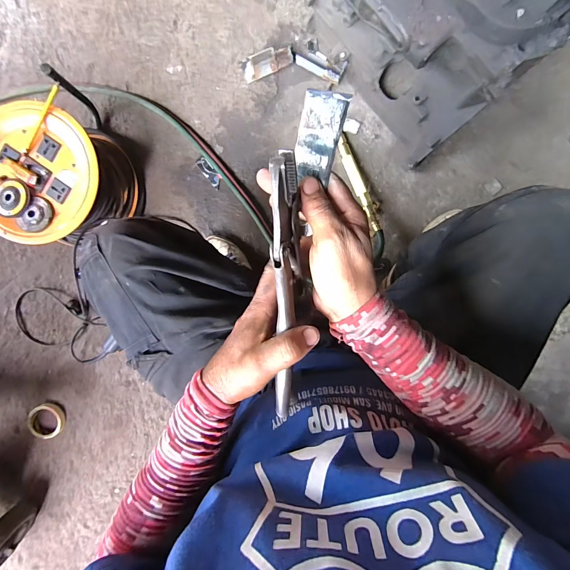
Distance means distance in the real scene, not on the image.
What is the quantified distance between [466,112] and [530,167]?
0.283m

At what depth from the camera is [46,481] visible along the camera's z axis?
0.930 m

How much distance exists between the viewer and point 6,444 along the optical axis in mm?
928

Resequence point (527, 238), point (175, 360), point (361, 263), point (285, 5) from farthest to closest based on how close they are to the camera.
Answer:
point (285, 5) > point (175, 360) > point (527, 238) > point (361, 263)

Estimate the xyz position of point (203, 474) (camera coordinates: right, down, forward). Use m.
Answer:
(-0.079, 0.183, 0.296)

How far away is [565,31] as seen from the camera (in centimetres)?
43.5

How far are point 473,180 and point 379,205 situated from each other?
0.249m

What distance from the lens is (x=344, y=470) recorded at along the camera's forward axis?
0.740 ft

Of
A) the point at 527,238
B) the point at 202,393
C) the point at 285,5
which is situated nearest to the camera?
the point at 202,393

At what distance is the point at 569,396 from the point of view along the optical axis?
822 millimetres

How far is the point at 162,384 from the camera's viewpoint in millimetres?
418

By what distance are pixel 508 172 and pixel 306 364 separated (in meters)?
0.762

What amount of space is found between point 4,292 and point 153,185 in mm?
535

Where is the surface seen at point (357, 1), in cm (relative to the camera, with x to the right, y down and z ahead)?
(12.9, -50.3, 54.5)

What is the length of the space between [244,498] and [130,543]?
0.141m

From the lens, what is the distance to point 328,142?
264 mm

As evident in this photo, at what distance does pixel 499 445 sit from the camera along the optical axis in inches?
10.22

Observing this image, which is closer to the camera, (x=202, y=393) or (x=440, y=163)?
(x=202, y=393)

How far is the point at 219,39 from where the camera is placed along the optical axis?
30.76 inches

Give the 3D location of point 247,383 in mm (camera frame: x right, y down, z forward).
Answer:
(-32, 84, 261)

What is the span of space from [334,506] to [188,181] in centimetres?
78.7

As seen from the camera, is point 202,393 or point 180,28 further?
point 180,28

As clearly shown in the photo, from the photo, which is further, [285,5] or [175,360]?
[285,5]
